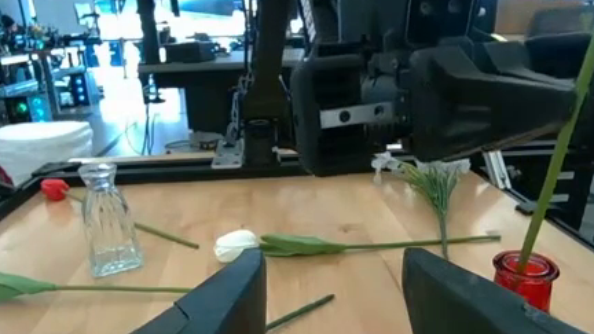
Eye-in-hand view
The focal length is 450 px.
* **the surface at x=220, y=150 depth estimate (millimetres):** 835
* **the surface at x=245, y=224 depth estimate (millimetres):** 575
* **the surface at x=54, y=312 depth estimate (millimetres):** 400
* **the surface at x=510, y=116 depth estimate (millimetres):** 205
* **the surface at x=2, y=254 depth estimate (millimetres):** 509
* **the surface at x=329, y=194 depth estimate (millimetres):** 676
